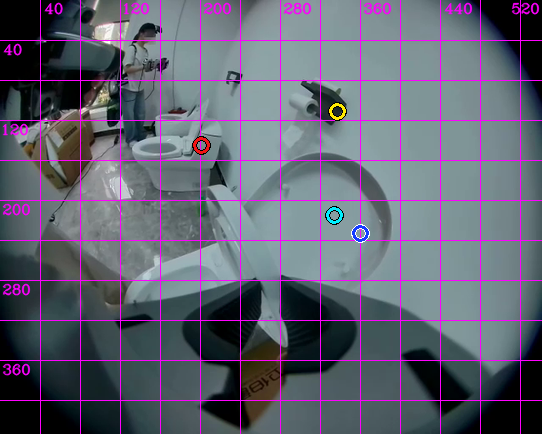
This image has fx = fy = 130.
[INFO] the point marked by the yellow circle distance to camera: 35 cm
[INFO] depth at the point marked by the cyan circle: 27 cm
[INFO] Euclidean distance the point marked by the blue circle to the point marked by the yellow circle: 42 cm
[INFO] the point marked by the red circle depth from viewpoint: 83 cm
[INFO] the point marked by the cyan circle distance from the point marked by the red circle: 102 cm
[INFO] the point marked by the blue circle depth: 24 cm
